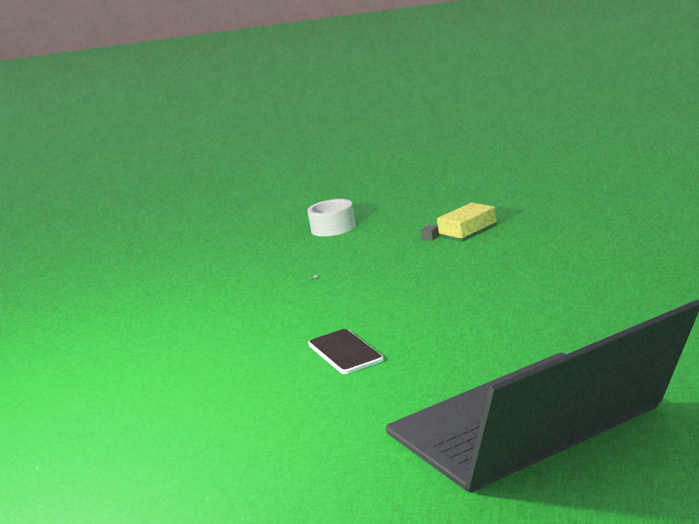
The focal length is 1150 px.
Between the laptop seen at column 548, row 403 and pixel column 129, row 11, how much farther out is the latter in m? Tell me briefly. 4.14 m more distance.
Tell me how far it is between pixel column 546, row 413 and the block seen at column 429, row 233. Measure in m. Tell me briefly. About 0.91 m.
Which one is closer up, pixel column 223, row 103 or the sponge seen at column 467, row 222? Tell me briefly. The sponge seen at column 467, row 222 is closer.
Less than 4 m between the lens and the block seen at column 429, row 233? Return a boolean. true
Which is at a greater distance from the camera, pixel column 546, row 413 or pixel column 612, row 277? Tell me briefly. Pixel column 612, row 277 sits farther back.
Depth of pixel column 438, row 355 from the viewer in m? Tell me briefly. Estimated at 1.74 m.
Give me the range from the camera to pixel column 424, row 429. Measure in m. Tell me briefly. Close to 1.51 m.
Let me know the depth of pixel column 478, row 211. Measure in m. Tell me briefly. It's roughly 2.21 m from the lens.
